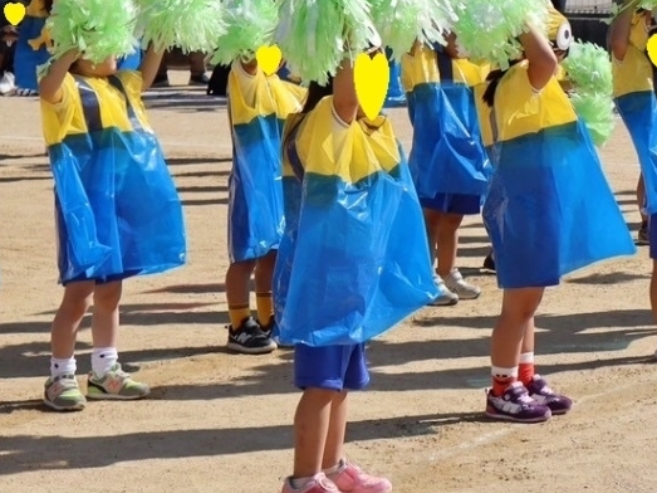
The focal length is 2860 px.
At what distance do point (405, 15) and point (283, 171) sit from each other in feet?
2.82

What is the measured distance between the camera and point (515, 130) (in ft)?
35.8

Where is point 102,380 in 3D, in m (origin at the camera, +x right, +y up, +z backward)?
(-0.94, -0.56, -11.93)

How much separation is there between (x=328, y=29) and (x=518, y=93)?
88.8 inches

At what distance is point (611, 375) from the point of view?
1247 centimetres

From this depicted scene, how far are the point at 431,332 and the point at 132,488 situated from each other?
4.19 meters

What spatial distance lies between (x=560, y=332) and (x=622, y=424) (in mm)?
2935

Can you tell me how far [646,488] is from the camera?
9.68 metres

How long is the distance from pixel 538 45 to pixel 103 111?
1.83 m

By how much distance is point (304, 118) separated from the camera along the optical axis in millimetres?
9322

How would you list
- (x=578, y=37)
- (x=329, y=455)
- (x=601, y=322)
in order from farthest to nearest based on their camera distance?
(x=578, y=37) > (x=601, y=322) > (x=329, y=455)

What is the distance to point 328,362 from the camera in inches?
362

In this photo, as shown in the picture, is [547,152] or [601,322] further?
[601,322]

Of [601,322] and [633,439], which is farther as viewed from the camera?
[601,322]

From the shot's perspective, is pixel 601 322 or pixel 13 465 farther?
pixel 601 322

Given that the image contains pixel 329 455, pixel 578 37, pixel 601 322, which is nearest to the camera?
pixel 329 455

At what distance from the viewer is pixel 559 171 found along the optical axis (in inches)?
430

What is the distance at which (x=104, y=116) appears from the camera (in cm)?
1135

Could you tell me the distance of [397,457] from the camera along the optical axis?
34.6 ft

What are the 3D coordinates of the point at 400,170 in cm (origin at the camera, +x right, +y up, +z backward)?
(24, 25, -948)

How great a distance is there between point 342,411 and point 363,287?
568 mm

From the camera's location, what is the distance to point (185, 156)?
23880 millimetres

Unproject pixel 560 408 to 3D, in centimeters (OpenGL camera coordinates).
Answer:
(93, -64, -1142)
